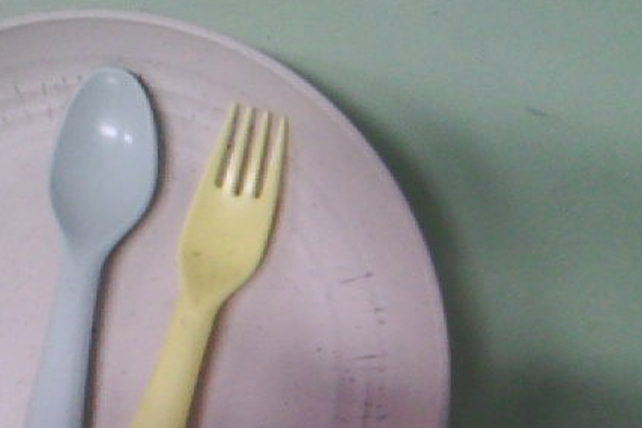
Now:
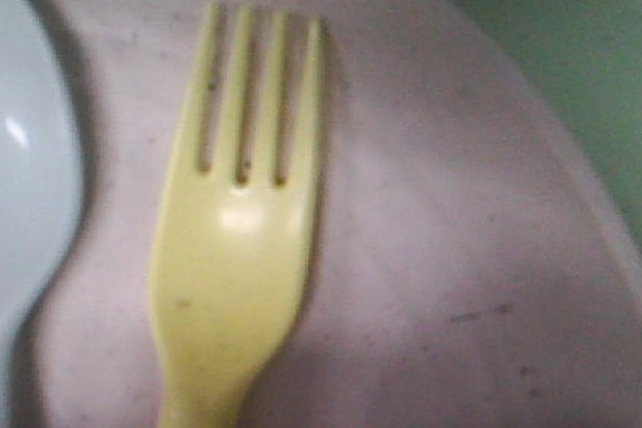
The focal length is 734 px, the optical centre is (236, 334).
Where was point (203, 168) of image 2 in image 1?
[218, 184]
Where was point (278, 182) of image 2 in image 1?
[256, 196]
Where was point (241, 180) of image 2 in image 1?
[237, 193]
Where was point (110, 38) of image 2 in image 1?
[181, 115]
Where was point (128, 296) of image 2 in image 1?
[168, 248]
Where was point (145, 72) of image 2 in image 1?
[196, 134]
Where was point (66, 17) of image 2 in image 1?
[160, 102]
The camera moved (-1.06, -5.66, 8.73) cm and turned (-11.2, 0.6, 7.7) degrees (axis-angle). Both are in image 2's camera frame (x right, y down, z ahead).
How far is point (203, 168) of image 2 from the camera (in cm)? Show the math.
Match in image 1: (218, 184)
Lens distortion: small
With the camera's turn undone = (218, 184) rotated by (11.2, -0.6, -7.7) degrees = (178, 31)
Disparity in y = 31 - 168 = -137 px
Pixels from centre = 31 - 334 = -303 px
Depth = (focal length * move down - pixels from centre * move ahead) / disparity = (734 * (-5.66) - (-303) * 8.73) / (-137) = (-4154.44 - (-2645.19)) / (-137) = -1509.25 / (-137) = 11.0 cm
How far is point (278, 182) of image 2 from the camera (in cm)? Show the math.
Match in image 1: (256, 196)
Lens distortion: small
With the camera's turn undone = (256, 196) rotated by (11.2, -0.6, -7.7) degrees = (219, 39)
Disparity in y = 39 - 182 = -143 px
Pixels from centre = 39 - 334 = -295 px
Depth = (focal length * move down - pixels from centre * move ahead) / disparity = (734 * (-5.66) - (-295) * 8.73) / (-143) = (-4154.44 - (-2575.35)) / (-143) = -1579.09 / (-143) = 11.0 cm
